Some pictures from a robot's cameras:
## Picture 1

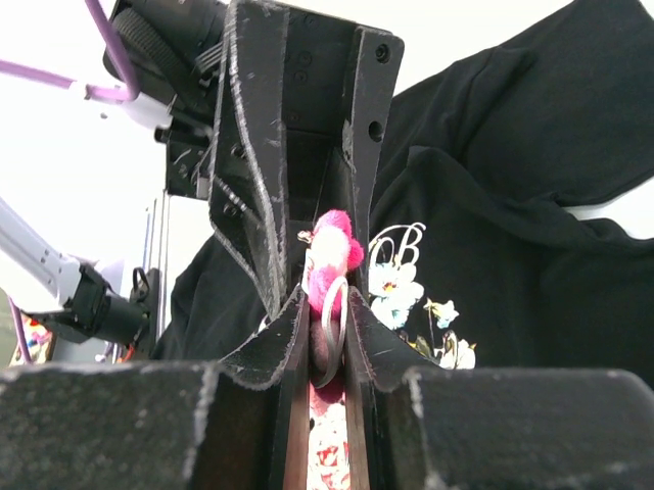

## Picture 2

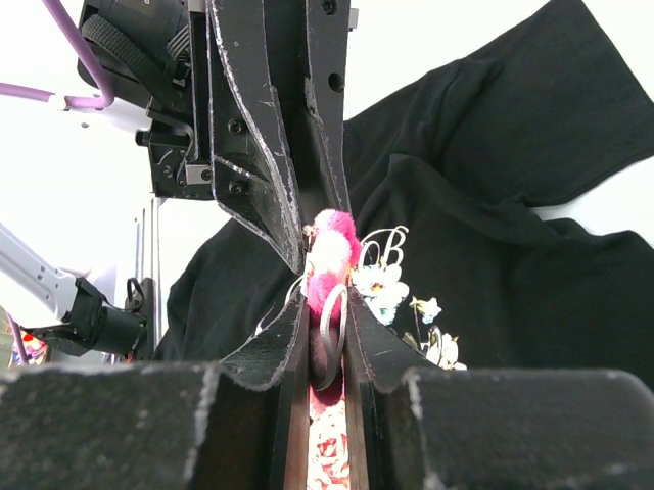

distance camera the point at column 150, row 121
279 millimetres
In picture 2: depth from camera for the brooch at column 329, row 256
125 millimetres
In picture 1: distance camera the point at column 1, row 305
949 millimetres
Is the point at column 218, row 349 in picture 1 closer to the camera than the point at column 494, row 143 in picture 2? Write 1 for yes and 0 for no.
0
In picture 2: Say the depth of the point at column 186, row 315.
521 millimetres
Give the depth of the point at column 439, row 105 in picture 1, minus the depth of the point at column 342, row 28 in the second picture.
191 millimetres
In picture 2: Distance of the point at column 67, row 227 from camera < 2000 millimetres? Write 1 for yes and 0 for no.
1
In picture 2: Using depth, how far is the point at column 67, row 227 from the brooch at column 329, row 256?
844 millimetres
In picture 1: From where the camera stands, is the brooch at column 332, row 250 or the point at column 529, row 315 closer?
the brooch at column 332, row 250
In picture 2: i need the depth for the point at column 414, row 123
384 millimetres
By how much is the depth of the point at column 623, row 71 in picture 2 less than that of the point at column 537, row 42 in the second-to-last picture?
54 millimetres
